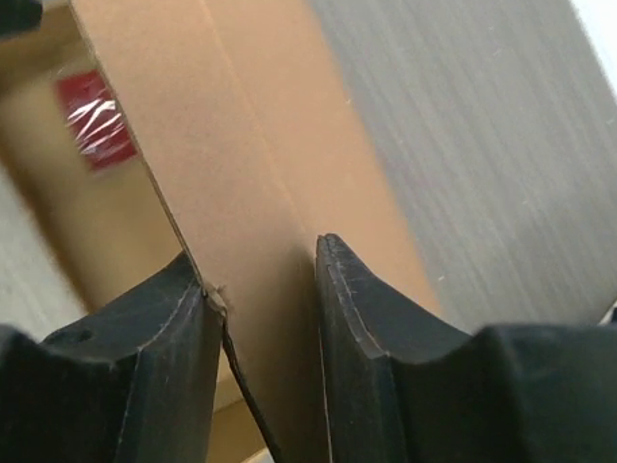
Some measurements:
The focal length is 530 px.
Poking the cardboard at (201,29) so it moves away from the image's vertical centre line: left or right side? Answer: right
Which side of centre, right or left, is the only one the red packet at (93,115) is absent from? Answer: right
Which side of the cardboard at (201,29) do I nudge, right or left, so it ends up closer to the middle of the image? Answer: left
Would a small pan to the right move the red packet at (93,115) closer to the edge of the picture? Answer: yes
